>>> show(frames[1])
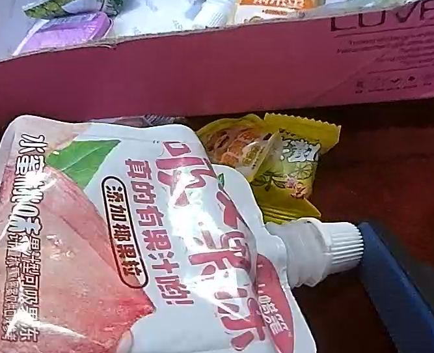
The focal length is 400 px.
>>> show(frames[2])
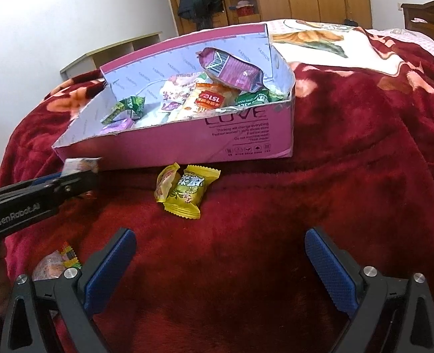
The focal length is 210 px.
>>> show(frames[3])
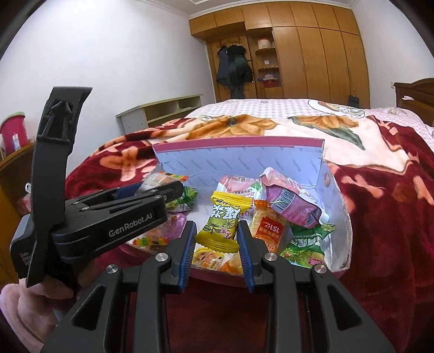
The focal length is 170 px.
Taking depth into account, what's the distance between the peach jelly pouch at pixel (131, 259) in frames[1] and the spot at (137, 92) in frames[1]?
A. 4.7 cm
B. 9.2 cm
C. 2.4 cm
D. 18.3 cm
B. 9.2 cm
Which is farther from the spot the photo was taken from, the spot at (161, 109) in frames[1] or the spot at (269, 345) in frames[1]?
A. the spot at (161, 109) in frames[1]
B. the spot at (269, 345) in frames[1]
A. the spot at (161, 109) in frames[1]
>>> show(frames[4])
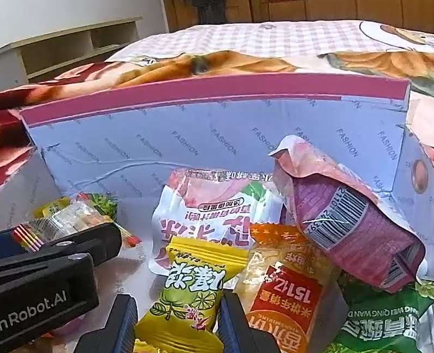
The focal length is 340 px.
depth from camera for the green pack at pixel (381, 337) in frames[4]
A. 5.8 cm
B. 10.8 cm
B. 10.8 cm
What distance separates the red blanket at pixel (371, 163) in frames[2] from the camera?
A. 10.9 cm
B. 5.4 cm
A. 10.9 cm
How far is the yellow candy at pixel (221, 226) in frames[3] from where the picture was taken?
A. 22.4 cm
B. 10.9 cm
B. 10.9 cm
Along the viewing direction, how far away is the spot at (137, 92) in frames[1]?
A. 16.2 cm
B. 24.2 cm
A. 16.2 cm
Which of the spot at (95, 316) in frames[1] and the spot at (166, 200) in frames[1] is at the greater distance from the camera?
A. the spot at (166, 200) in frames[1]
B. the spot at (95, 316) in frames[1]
A. the spot at (166, 200) in frames[1]
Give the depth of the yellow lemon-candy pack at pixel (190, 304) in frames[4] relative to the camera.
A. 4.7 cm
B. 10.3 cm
B. 10.3 cm
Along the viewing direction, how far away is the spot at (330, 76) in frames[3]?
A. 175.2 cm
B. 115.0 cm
A. 175.2 cm
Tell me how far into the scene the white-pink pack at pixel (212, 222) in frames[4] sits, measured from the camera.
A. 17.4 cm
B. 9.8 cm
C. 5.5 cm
A. 17.4 cm
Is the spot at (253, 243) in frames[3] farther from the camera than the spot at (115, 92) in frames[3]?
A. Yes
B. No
B. No
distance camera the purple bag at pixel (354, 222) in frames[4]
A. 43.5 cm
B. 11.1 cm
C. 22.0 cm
B. 11.1 cm
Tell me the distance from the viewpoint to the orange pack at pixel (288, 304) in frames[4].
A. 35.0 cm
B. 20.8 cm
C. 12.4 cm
C. 12.4 cm
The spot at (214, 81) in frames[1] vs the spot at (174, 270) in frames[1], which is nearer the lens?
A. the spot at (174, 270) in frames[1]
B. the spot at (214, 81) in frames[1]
A. the spot at (174, 270) in frames[1]
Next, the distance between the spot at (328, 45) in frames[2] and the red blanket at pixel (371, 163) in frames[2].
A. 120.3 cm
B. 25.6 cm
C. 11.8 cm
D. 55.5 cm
D. 55.5 cm
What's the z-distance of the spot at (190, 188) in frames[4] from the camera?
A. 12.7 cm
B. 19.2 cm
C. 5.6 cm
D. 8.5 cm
B. 19.2 cm
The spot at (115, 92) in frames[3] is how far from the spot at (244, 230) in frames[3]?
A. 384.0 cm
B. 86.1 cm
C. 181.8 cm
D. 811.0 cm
C. 181.8 cm
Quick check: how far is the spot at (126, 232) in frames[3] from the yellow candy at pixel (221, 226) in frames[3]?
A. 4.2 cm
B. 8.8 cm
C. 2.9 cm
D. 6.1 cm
D. 6.1 cm
